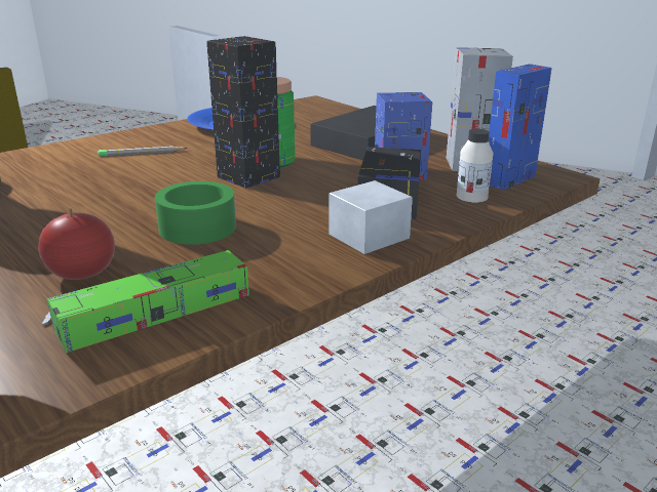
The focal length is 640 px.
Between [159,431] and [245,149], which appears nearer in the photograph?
[245,149]

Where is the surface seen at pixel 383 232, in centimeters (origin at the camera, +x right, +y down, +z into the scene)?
(6.9, -1.8, 80.4)

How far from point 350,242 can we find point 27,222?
0.436m

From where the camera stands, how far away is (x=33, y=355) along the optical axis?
0.613 meters

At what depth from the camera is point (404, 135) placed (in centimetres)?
100.0

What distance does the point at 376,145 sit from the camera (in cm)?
105.7

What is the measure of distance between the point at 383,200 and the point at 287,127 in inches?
12.68

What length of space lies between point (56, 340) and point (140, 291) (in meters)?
0.090

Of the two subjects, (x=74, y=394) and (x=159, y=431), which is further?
(x=159, y=431)

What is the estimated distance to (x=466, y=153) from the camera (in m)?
0.931

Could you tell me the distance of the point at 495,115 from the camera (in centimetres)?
96.9

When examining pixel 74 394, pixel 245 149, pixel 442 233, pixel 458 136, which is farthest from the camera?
pixel 458 136

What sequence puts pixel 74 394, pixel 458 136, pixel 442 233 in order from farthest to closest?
pixel 458 136 > pixel 442 233 > pixel 74 394

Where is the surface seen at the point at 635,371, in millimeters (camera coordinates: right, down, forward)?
(892, 365, 1808)

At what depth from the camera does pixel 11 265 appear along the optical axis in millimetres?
771

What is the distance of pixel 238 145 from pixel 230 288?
0.347 metres

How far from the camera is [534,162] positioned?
1039mm

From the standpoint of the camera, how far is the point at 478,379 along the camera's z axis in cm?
178.1

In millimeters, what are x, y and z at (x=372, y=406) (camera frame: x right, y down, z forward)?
(116, 424, 1686)

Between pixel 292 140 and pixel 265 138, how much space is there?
91 millimetres

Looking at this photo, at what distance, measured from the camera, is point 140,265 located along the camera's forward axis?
771 millimetres

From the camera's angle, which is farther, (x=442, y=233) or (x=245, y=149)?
(x=245, y=149)

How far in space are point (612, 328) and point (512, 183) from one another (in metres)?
1.228
